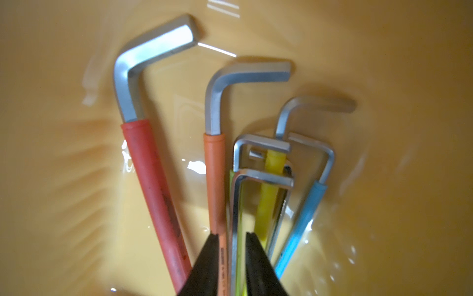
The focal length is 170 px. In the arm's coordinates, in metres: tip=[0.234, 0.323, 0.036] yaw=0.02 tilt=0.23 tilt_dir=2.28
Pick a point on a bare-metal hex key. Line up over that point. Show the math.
Bare-metal hex key: pixel (173, 37)
Where the gripper would land: (235, 233)
Offset right in the picture ≈ -0.026 m
Offset up in the picture ≈ 0.097 m
Picture right, in the arm's axes = (cos(yaw), sin(yaw)) = (cos(0.02), sin(0.02)) = (1.000, 0.020)
Picture up, in the arm's axes = (-sin(yaw), cos(yaw)) = (-0.020, 1.000)
Move = offset right * picture right + offset up * picture up = -0.026 * (1.000, 0.020) + 0.097 * (-0.020, 1.000) = (-0.028, 0.096) m
Goal = tip + move = (0.234, 0.323) + (-0.028, 0.096) = (0.206, 0.419) m
Length of the move = sqrt((-0.028)^2 + 0.096^2) = 0.100 m
Lined up before moving (within 0.02 m)? 0.100 >= 0.02, so no
